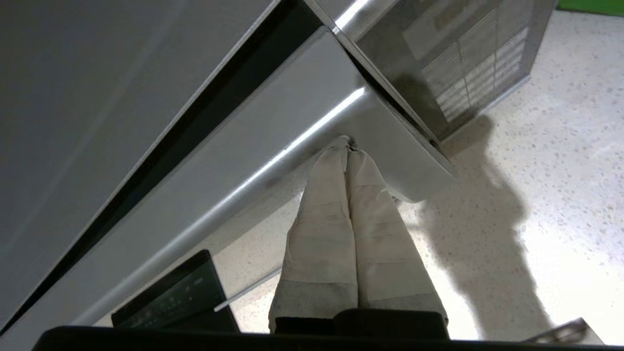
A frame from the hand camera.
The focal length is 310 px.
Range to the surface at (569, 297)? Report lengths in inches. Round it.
11 inches

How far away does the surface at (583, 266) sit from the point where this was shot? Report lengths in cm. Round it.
28 centimeters

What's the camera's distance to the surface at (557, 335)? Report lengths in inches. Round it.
11 inches

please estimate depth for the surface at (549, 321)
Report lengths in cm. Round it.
29 centimeters

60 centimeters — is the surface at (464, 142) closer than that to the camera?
yes

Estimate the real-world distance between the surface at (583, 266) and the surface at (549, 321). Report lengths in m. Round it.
0.06 meters

